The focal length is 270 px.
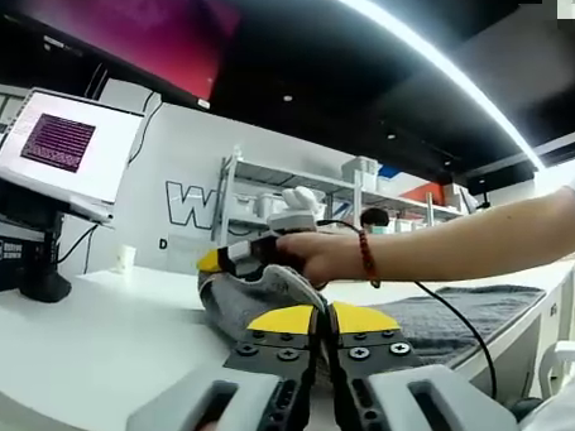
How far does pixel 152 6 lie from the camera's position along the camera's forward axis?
0.433 metres

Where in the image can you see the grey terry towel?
[454,320]

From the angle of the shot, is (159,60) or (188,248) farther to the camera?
(188,248)

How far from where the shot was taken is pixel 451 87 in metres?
2.601

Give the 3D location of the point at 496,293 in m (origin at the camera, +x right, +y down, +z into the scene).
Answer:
(0.429, 0.183, 0.420)

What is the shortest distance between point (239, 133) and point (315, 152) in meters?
1.162

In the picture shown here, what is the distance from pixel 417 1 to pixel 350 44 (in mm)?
880

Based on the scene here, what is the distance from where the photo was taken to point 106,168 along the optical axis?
43.7cm

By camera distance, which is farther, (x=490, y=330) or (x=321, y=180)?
(x=321, y=180)

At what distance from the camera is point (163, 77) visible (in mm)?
476

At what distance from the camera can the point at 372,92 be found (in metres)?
3.013

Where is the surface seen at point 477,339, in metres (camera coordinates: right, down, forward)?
(0.180, 0.130, 0.193)

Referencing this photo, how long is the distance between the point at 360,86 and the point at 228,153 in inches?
72.26

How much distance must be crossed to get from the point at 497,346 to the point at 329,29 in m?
2.828

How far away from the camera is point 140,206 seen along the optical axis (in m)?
2.491

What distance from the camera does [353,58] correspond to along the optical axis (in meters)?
2.520

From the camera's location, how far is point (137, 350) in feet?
0.585

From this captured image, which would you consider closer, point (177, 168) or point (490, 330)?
point (490, 330)
